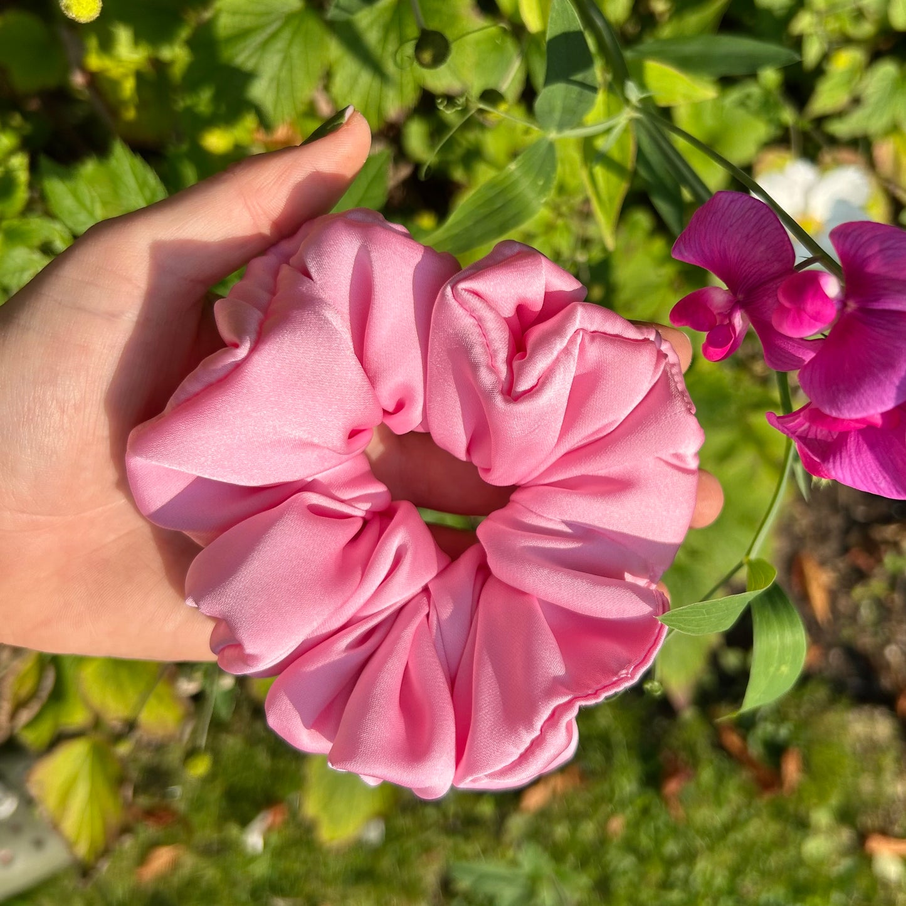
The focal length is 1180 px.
Q1. The pink satin scrunchie near (x=372, y=555) — depth?
A. 17.8 inches B. 6.1 inches C. 3.6 inches D. 10.5 inches
A1. D. 10.5 inches

Q2. Estimate, in the real 3D scene, the distance from the point at (x=571, y=575) to the pink satin scrunchie near (x=372, y=555).
A. 3.5 inches B. 1.8 inches
A2. B. 1.8 inches

Q3. How far from the camera would you say the magenta sweet pea flower near (x=745, y=277) is?
A. 19.6 inches B. 9.2 inches
A3. B. 9.2 inches

